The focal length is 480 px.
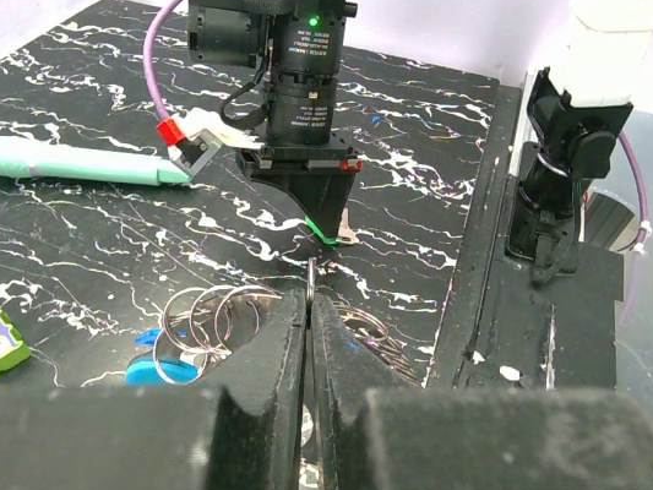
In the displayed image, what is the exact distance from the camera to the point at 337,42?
349 mm

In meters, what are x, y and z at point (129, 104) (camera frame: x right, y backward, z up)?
(-0.264, -0.633, 0.188)

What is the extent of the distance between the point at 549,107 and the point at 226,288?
0.34 metres

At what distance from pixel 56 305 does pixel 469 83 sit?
0.61m

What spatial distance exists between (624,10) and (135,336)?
470 millimetres

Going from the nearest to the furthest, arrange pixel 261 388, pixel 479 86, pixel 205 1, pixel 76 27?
pixel 261 388 → pixel 205 1 → pixel 479 86 → pixel 76 27

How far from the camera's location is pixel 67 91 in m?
0.65

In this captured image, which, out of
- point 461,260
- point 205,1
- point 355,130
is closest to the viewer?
point 205,1

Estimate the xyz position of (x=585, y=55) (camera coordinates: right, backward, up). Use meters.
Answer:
(0.213, -0.396, 0.156)

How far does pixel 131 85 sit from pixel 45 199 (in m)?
0.23

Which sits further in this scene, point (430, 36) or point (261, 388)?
point (430, 36)

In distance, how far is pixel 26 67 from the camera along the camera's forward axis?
2.236 feet

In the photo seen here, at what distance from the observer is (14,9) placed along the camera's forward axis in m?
0.70

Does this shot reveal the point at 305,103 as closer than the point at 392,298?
Yes

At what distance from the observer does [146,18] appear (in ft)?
2.62

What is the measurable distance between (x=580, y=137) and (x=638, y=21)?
99mm

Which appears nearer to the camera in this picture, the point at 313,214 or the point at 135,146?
the point at 313,214

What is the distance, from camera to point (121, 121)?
1.993 feet

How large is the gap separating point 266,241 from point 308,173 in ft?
0.36

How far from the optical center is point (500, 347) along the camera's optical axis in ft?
1.41

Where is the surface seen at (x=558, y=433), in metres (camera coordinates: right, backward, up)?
(0.016, -0.032, -0.013)

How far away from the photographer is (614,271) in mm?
488

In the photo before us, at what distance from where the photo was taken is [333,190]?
0.45m
